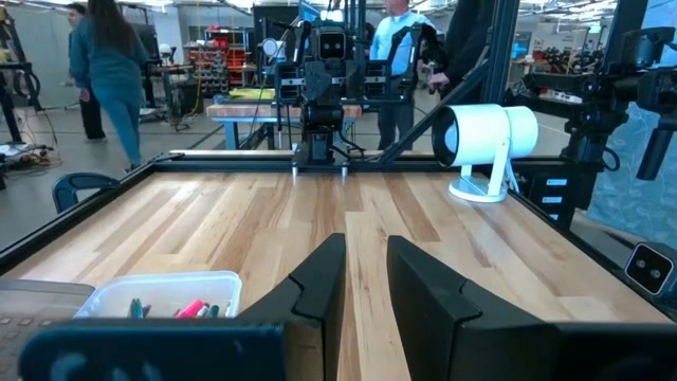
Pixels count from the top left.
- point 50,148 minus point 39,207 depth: 0.97 m
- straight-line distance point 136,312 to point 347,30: 0.50 m
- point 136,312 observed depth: 0.34 m
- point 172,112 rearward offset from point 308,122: 3.32 m
